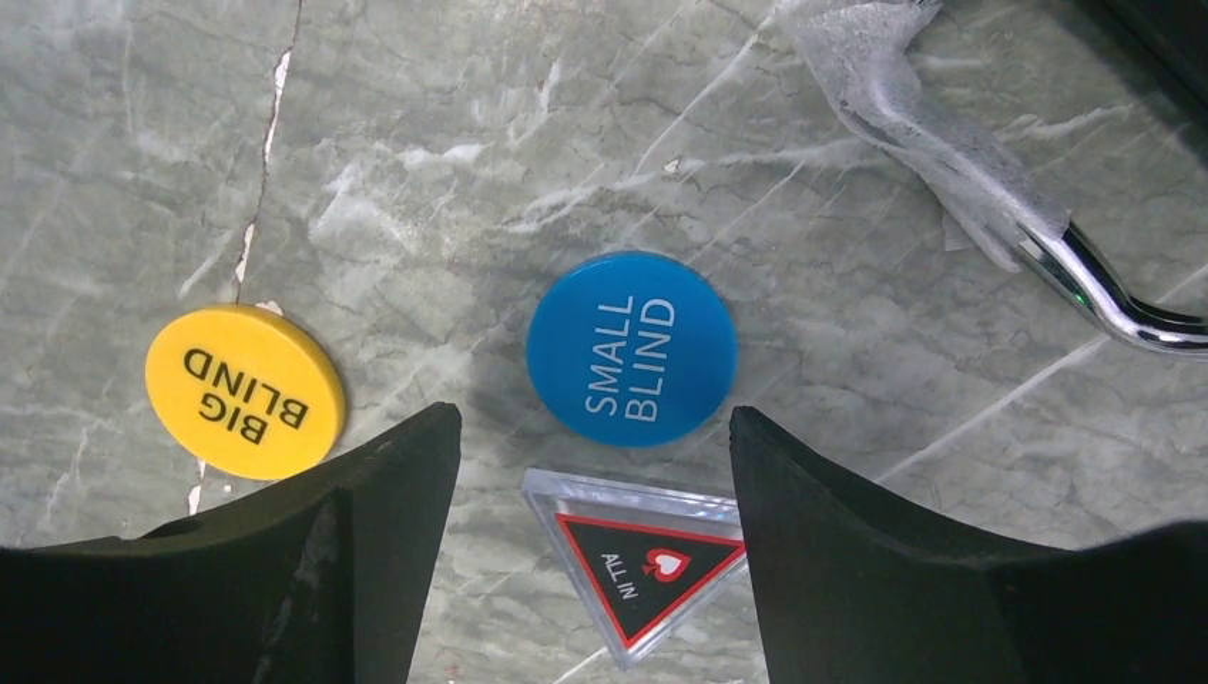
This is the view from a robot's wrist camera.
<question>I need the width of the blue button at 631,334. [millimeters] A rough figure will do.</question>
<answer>50mm</answer>
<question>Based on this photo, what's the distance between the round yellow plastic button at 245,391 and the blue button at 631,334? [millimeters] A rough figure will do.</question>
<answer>101mm</answer>
